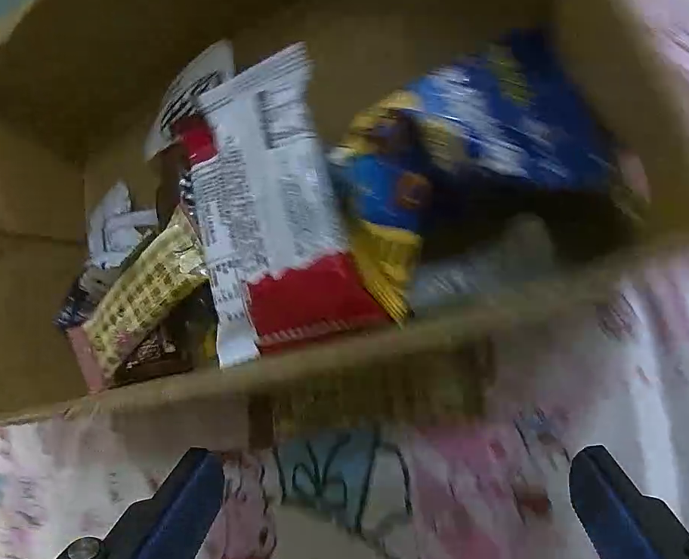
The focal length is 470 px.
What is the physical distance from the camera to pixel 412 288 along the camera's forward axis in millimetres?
156

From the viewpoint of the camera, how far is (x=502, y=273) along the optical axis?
0.494 feet

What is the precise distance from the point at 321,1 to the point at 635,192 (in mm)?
180

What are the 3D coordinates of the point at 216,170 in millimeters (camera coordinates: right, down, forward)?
(-49, -42, 171)

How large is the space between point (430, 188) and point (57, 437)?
0.274 m

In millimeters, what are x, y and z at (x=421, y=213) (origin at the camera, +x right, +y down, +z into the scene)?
(23, -20, 136)

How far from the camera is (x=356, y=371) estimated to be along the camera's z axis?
0.566 ft

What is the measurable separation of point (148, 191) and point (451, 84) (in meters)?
0.171

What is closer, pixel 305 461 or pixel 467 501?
pixel 467 501

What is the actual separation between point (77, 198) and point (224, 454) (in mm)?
190

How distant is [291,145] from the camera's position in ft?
0.493

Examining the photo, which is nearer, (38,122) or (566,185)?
(566,185)

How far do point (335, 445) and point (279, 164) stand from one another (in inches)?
4.14

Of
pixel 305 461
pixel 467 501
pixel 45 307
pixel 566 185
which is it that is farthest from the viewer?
pixel 45 307

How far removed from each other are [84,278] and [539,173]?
20.4 centimetres

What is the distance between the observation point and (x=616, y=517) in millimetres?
72

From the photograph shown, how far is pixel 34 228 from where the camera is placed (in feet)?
0.749

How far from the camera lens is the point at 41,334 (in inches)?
8.59

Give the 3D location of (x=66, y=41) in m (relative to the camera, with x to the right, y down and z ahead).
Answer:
(-0.146, -0.126, 0.187)

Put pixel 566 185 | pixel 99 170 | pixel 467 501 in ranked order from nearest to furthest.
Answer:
pixel 566 185
pixel 467 501
pixel 99 170

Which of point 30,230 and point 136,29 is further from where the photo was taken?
point 30,230

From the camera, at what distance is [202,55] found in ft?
0.689

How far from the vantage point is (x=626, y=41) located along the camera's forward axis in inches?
2.86
